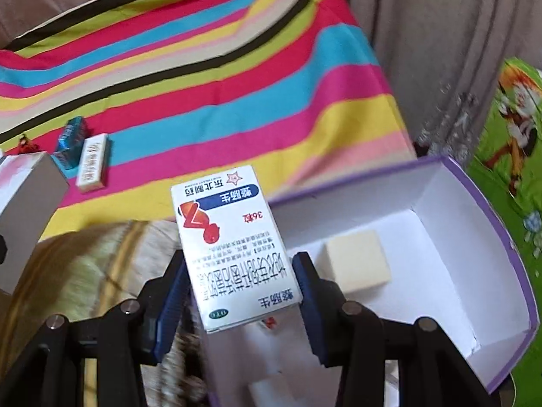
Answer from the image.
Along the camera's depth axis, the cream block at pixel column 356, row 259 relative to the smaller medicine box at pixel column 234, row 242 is farther.
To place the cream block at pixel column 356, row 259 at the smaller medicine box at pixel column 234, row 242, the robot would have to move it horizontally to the left in the image.
